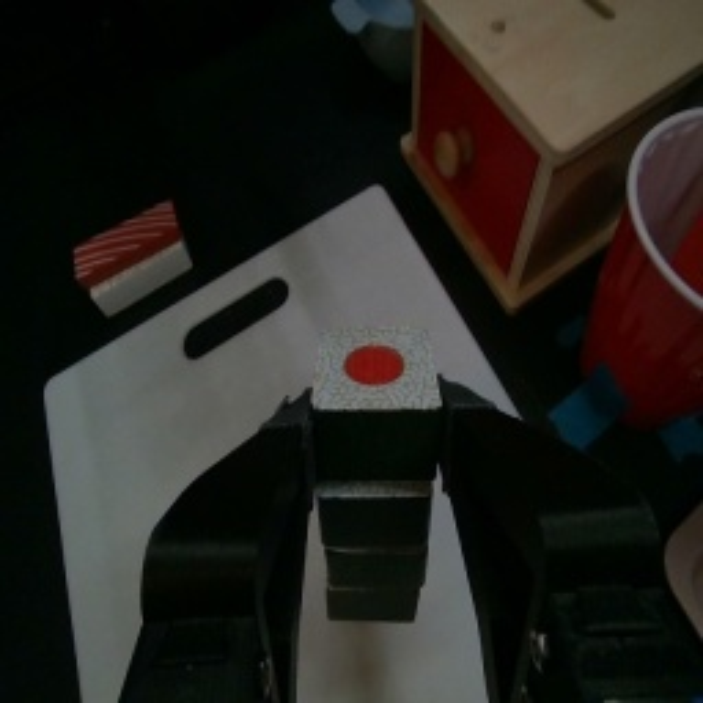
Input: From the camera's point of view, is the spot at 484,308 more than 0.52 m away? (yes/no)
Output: No.
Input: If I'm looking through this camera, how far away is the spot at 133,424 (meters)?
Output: Close to 0.309 m.
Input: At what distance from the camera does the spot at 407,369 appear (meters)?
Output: I'd say 0.133 m.
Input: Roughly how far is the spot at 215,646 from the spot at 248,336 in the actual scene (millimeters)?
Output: Straight line: 272 mm.
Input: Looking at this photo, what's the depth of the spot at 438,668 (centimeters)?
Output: About 22.9 cm.
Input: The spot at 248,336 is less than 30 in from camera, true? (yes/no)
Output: Yes.
